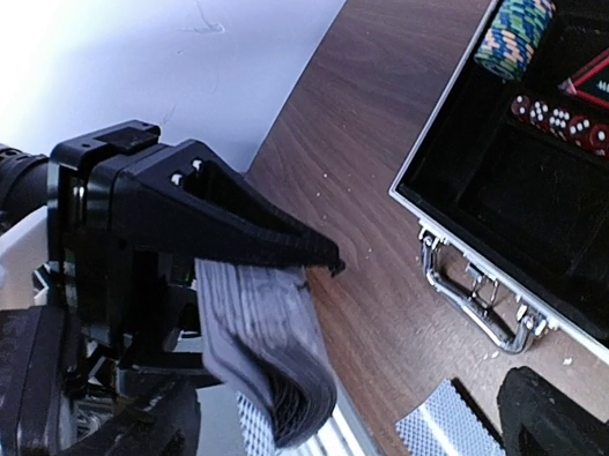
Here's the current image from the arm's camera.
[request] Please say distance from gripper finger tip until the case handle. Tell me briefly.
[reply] Around 16.4cm, I'd say.
